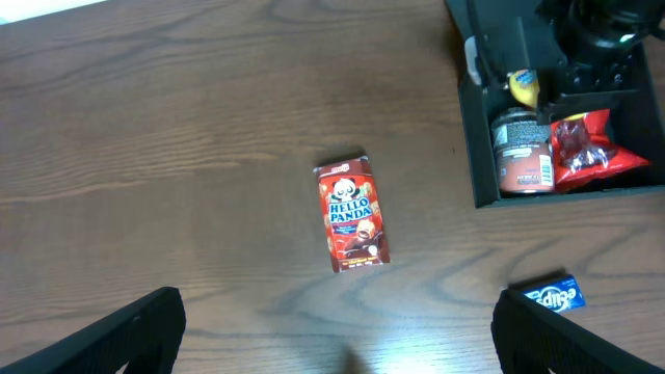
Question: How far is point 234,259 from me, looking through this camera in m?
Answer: 0.498 metres

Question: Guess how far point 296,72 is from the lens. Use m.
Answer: 0.539 metres

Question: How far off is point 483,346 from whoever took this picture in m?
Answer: 0.439 metres

